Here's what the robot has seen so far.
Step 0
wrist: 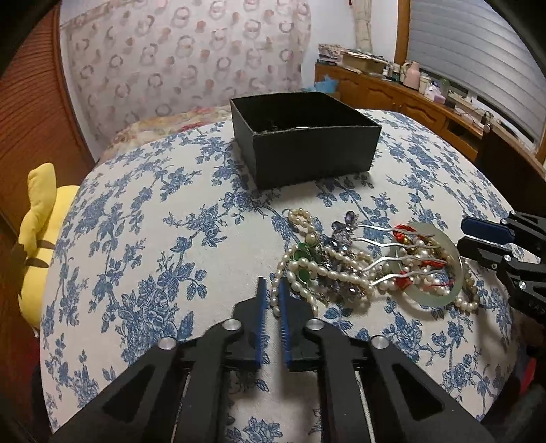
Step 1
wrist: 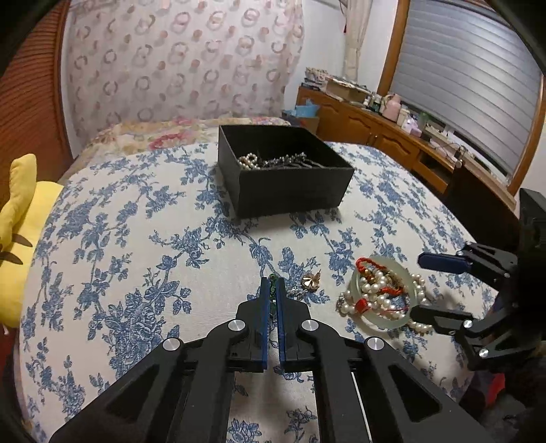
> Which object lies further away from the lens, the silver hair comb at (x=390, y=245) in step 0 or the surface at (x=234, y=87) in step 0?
Probably the surface at (x=234, y=87) in step 0.
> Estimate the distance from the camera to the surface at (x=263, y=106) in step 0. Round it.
Maybe 9 inches.
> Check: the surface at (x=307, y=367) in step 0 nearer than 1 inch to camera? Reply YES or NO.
NO.
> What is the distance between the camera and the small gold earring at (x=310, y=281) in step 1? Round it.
The small gold earring at (x=310, y=281) in step 1 sits about 7 inches away.
